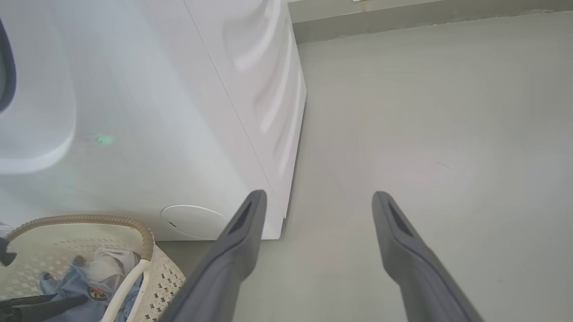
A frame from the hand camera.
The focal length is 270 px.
> From the camera, how far is point (449, 72)? No need to be exact.
668mm
> Give me the difference in range between point (494, 14) and point (39, 217), the first being farther. No need to be exact.
329mm
> How much farther than point (53, 308) is point (288, 58) from the camera? No need to be exact.
237mm
> Judging from the image, how far is point (552, 321) from point (288, 58)? No need to be exact.
599mm
> How far does the camera sit from point (552, 321)? No need to be exact.
279mm
> I'd like the distance from the camera to point (474, 123). No need to be exact.
530mm
> Between point (53, 308) and point (474, 123), what's the distance? No need to be exact.
755mm
